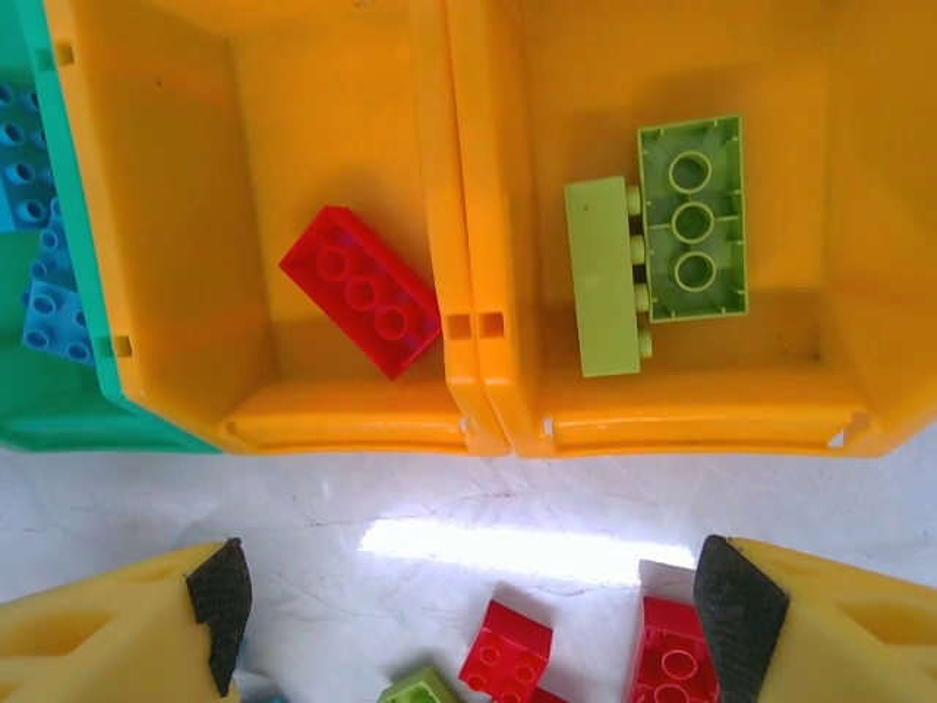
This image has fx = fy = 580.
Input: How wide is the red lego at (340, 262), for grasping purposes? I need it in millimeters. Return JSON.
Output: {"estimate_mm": 35}
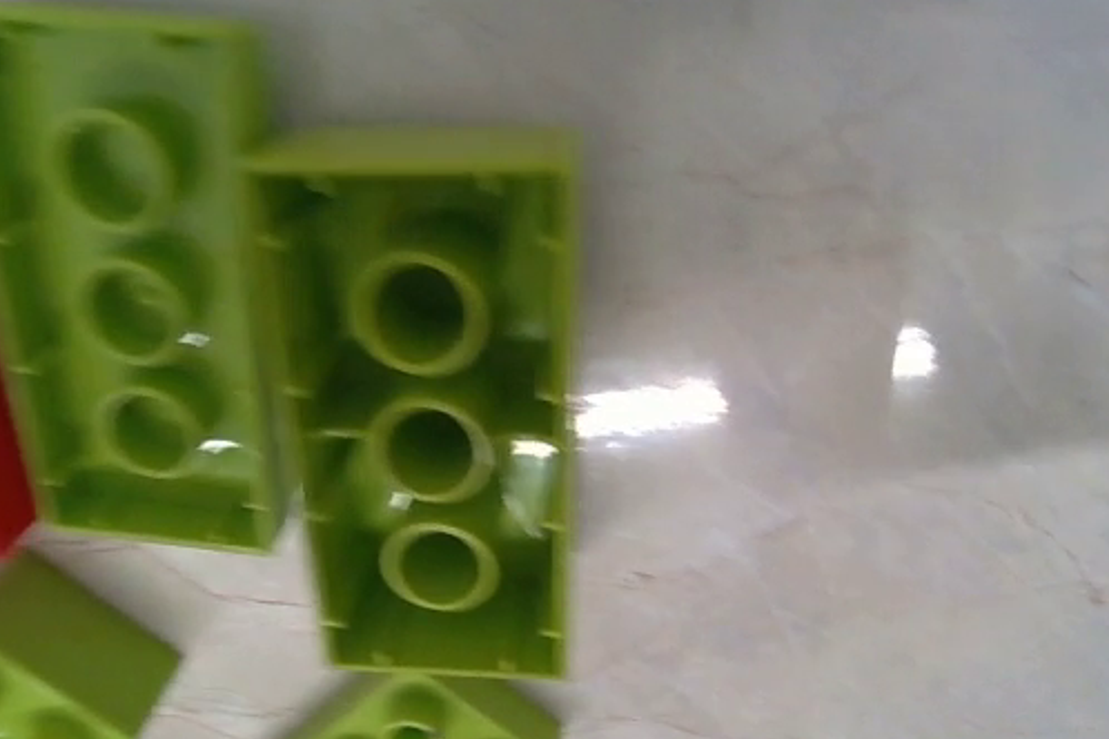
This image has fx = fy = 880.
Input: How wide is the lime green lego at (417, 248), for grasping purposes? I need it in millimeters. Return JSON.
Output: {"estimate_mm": 32}
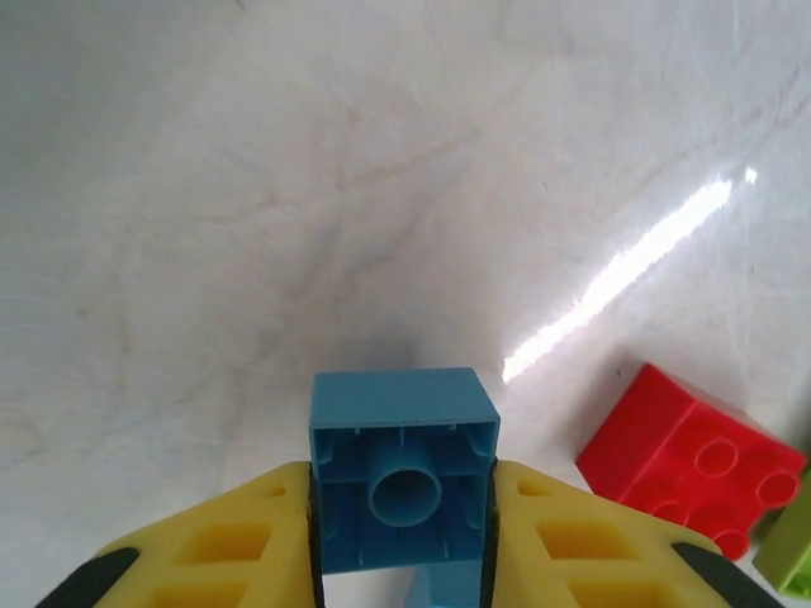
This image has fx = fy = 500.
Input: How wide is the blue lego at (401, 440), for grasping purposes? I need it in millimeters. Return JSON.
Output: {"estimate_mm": 30}
